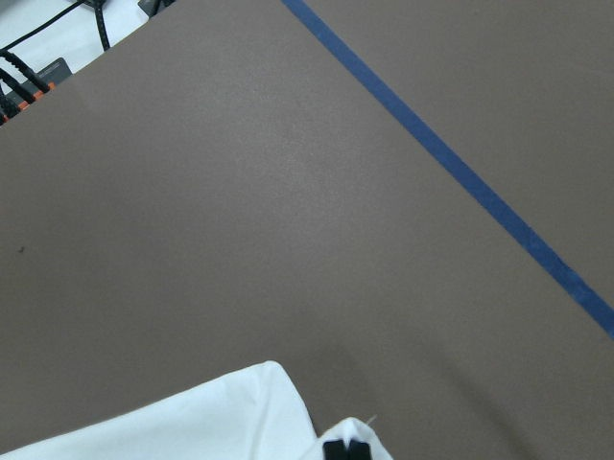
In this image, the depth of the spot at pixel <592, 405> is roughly 199 mm.
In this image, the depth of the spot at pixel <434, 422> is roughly 204 mm.
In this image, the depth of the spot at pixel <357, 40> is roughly 265 mm.
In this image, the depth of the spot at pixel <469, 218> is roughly 229 mm.
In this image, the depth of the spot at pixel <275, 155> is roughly 250 mm.
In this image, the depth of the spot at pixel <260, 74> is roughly 266 mm.
